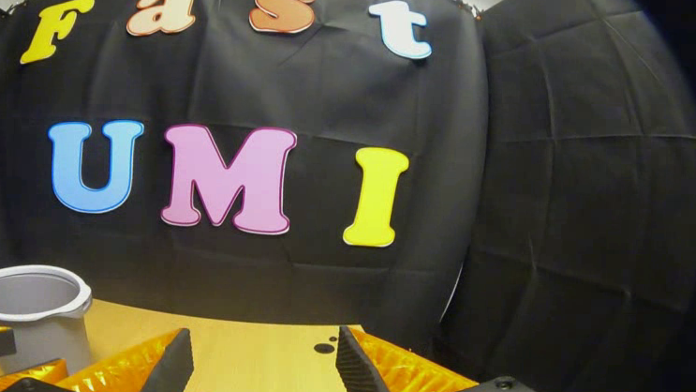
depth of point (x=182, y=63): 25 in
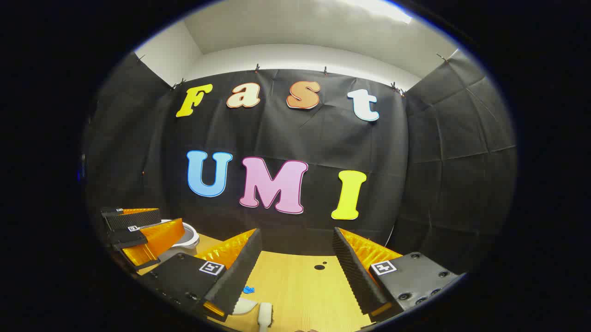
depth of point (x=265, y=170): 29 in
